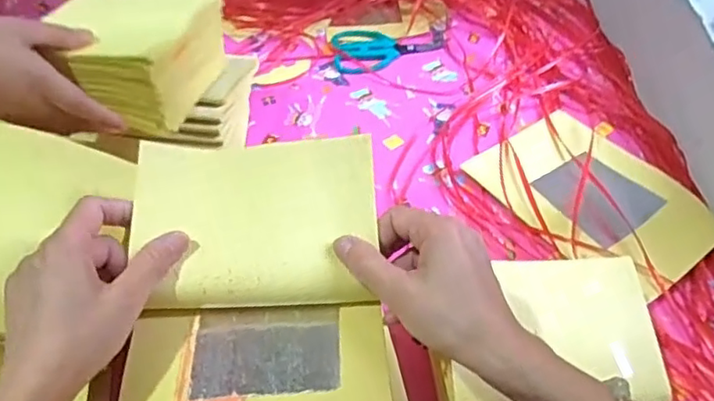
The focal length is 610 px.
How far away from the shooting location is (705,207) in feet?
2.04

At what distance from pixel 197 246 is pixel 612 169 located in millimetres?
454

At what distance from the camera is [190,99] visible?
1.810ft

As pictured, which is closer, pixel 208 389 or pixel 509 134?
pixel 208 389

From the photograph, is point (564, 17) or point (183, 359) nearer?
point (183, 359)

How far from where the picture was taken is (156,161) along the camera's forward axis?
0.41m

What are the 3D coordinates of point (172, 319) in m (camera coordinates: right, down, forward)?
(-0.120, 0.078, 0.395)

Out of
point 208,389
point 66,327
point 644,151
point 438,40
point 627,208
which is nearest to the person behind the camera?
point 66,327

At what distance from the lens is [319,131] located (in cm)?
72.0

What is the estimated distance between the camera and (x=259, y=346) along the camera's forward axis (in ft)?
1.25

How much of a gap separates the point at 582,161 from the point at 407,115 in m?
0.21

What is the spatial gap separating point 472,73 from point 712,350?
42.3 centimetres

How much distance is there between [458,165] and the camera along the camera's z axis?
670 mm

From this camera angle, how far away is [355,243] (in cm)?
38.4

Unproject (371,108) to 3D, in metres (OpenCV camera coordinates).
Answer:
(0.018, -0.113, 0.741)

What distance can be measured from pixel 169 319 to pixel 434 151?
38.3 cm

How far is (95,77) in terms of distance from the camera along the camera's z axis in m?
0.49

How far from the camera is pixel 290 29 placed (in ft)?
2.68

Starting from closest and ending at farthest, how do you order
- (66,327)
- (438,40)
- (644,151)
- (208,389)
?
(66,327) → (208,389) → (644,151) → (438,40)

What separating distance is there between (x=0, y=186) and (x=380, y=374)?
295 millimetres

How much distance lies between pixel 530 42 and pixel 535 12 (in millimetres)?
81

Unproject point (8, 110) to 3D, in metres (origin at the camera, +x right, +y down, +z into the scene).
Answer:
(-0.268, -0.069, 0.466)

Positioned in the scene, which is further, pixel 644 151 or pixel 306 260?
pixel 644 151
